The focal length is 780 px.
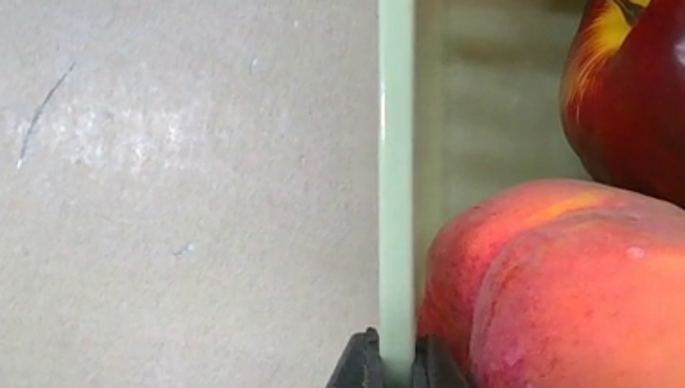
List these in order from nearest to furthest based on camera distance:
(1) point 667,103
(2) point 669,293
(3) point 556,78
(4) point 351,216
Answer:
(2) point 669,293, (1) point 667,103, (3) point 556,78, (4) point 351,216

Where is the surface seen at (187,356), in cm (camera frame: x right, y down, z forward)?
(-4.6, 4.9, 23.8)

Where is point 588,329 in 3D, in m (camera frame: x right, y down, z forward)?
(0.037, 0.020, 0.112)

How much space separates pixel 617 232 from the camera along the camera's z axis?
12.2 centimetres

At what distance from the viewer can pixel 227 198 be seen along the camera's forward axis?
0.234 m

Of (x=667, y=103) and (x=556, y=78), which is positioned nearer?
(x=667, y=103)

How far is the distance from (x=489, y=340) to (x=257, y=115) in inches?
5.00

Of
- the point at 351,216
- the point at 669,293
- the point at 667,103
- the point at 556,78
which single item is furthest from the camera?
the point at 351,216

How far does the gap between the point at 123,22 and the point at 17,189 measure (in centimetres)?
5.9

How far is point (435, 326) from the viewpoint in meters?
0.148

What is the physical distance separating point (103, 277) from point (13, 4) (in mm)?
84

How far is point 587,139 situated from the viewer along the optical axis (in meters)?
0.183

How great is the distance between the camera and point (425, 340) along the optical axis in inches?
5.36

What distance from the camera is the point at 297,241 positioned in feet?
0.763

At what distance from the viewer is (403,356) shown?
4.93 inches

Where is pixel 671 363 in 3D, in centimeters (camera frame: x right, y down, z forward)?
(4.7, 2.4, 10.6)

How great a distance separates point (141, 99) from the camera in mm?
235

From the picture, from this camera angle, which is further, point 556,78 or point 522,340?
point 556,78

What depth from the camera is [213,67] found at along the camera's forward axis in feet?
0.762

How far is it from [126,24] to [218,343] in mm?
98

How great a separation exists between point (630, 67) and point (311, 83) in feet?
0.310

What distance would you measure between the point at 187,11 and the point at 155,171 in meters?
0.047

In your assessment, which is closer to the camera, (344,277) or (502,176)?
(502,176)
